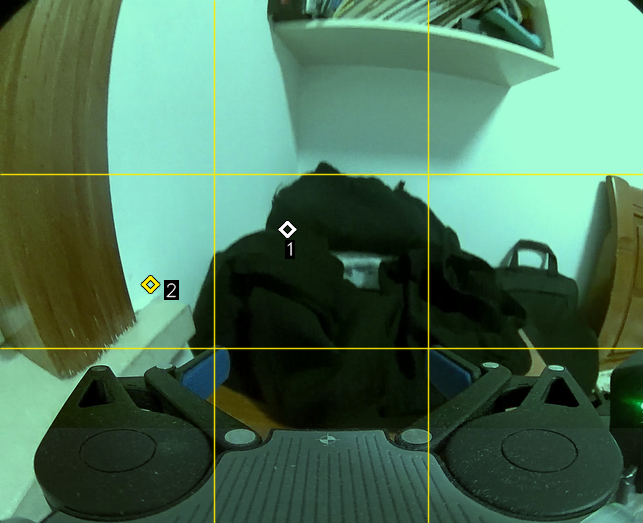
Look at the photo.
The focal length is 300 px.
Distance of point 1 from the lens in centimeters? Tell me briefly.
Its depth is about 51.8 centimeters.
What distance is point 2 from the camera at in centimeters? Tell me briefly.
Approximately 22.1 centimeters.
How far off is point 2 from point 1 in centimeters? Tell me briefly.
roughly 31.9 centimeters
